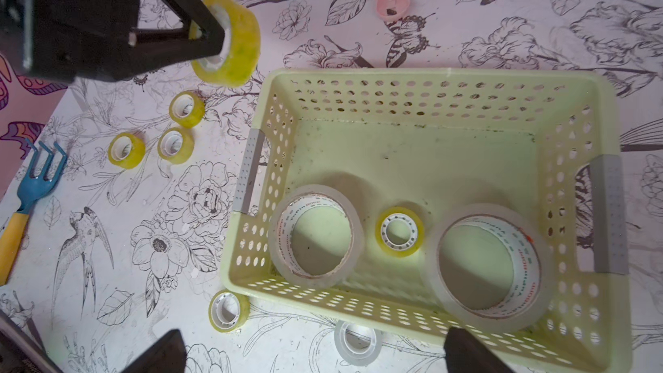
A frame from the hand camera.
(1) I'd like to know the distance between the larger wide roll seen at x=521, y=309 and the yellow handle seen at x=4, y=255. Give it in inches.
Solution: Estimated: 25.7 inches.
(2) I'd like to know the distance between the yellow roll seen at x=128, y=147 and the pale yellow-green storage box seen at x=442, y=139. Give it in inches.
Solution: Estimated: 17.7 inches.
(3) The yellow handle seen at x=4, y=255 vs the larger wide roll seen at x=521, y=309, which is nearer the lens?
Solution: The larger wide roll.
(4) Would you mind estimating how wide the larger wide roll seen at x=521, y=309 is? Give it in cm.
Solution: Probably around 9.8 centimeters.
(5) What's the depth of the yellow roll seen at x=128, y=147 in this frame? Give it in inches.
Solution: 16.6 inches.
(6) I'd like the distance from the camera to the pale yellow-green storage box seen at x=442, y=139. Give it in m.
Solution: 0.311 meters from the camera.
